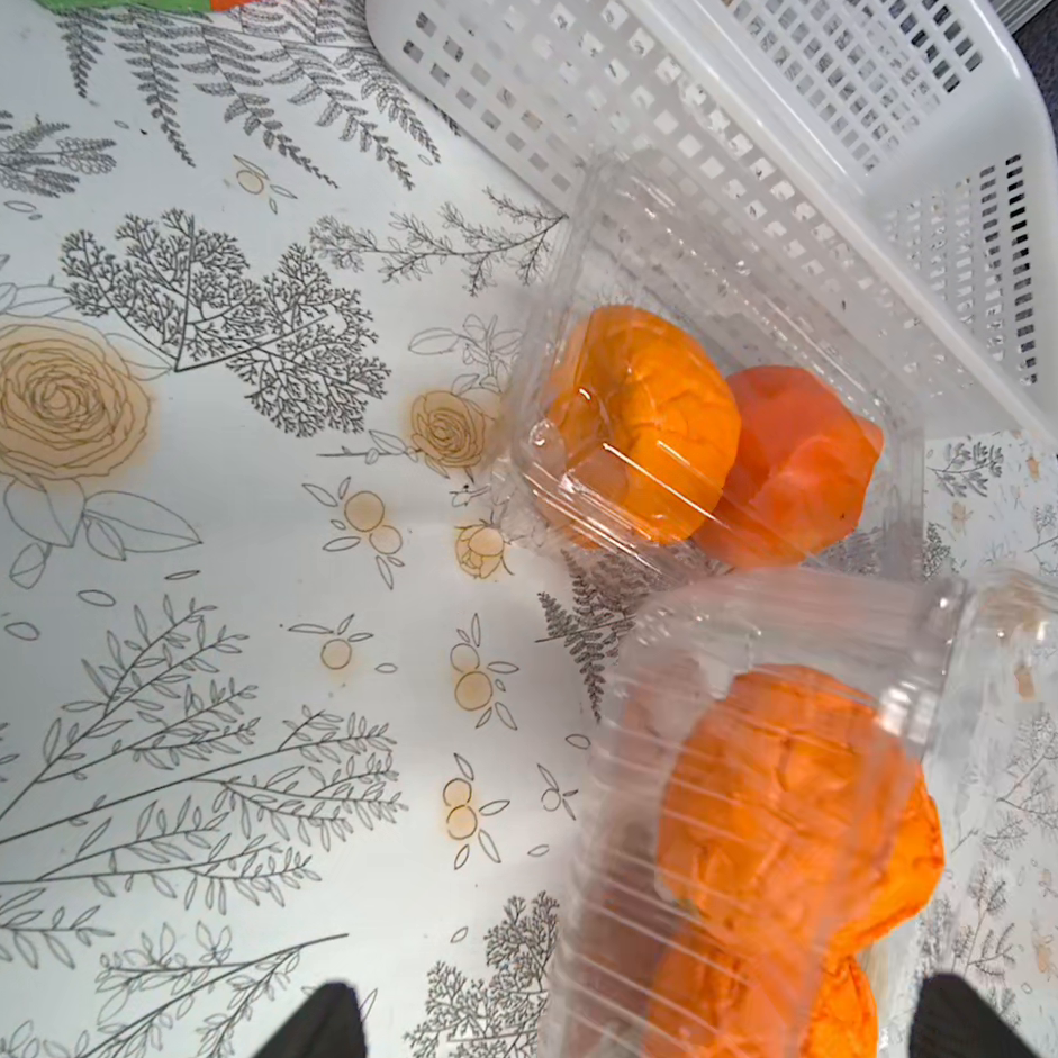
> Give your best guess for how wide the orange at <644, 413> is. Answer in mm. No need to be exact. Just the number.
61
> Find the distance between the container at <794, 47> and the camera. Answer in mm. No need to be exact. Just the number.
427
